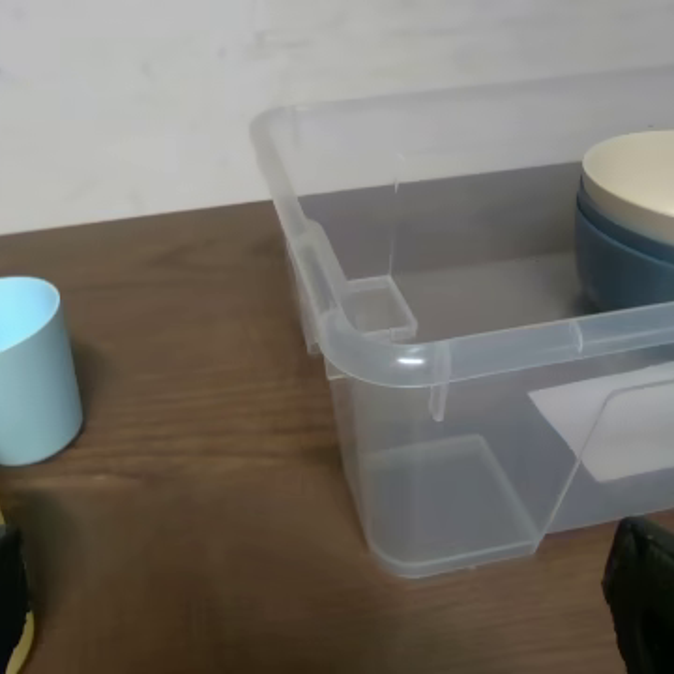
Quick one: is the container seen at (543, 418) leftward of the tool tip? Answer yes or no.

No

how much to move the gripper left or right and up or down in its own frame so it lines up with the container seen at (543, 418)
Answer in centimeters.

Go 8.4 cm right and 4.5 cm down.

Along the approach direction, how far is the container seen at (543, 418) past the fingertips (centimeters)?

Estimated 10.6 cm.

